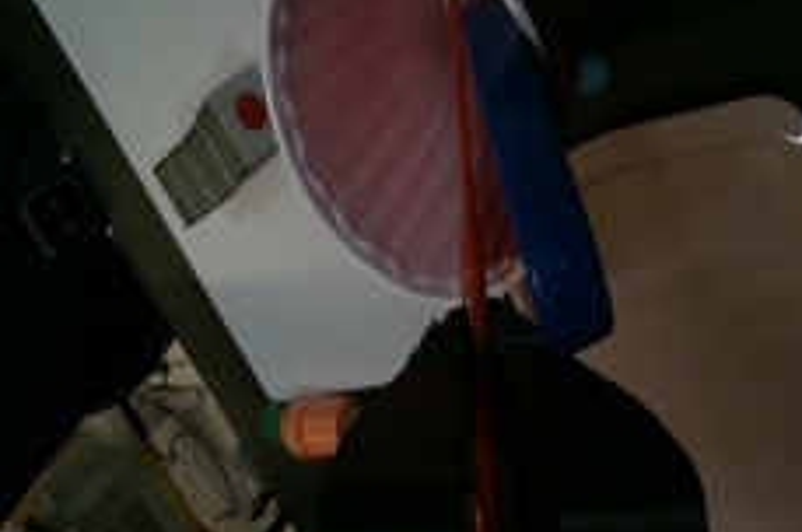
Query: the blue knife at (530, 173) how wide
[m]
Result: approx. 0.014 m
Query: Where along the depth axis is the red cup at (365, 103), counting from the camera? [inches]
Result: approx. 8.5 in
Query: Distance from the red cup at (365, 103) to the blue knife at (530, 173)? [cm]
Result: approx. 11.9 cm
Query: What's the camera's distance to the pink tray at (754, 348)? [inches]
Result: approx. 10.4 in
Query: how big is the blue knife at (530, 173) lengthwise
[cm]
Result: approx. 7.6 cm
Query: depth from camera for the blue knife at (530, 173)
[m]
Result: approx. 0.112 m
